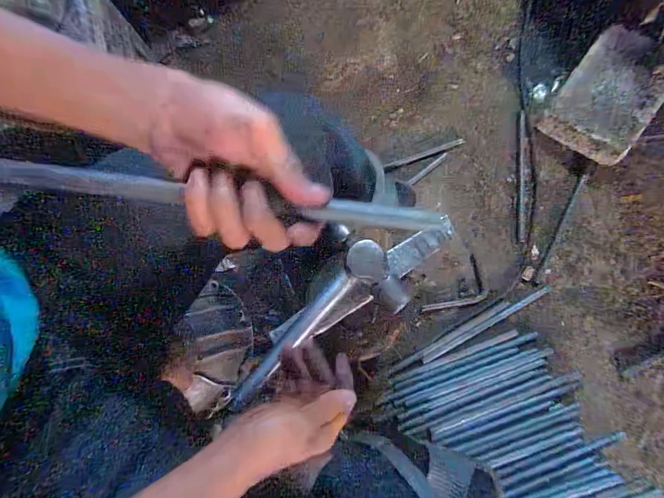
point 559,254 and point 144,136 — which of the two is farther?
point 559,254

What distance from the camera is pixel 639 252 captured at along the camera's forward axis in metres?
0.815

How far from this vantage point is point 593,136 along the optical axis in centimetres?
79.0

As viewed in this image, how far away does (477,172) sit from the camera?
869mm

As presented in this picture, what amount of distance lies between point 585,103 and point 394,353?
736 mm

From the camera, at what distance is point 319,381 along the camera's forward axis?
13.96 inches

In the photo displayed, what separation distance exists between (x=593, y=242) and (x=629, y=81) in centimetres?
37.5

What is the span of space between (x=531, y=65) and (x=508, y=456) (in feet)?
3.075

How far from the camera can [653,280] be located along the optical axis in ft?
2.636

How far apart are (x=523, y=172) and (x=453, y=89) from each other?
0.287m

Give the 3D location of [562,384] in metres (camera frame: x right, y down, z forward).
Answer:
(0.495, 0.290, 0.744)

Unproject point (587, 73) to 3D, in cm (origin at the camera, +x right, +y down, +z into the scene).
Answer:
(60.5, -41.7, 80.2)

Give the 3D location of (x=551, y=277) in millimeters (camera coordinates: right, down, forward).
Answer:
(513, 66, 802)

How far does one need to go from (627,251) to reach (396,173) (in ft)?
1.894

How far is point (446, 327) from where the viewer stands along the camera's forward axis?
0.792 metres

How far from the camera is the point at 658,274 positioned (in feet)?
2.643

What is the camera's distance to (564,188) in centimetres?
83.0

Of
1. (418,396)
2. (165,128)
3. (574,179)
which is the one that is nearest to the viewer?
(165,128)

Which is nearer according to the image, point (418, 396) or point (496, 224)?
point (418, 396)

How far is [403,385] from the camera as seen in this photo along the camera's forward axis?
2.493ft

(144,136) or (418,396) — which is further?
(418,396)

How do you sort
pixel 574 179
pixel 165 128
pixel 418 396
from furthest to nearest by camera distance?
pixel 574 179, pixel 418 396, pixel 165 128

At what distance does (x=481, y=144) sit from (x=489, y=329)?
18.33 inches
